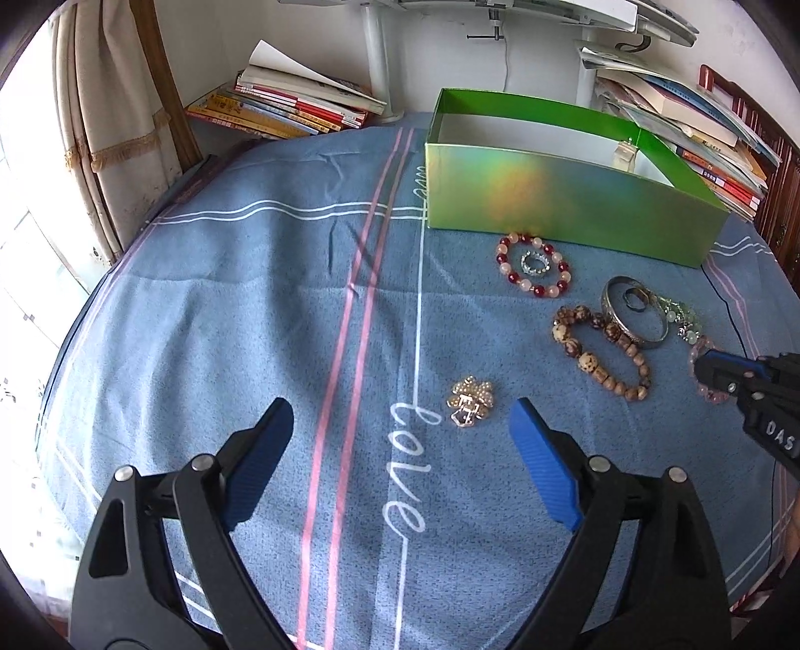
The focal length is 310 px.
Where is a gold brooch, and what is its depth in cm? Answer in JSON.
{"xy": [473, 398], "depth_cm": 13.8}
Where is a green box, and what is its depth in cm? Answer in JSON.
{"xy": [481, 188], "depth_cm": 19.4}
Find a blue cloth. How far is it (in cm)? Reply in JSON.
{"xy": [223, 312], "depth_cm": 20.0}
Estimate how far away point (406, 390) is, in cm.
15.6
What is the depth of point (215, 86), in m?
0.368
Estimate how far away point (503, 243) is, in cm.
21.5
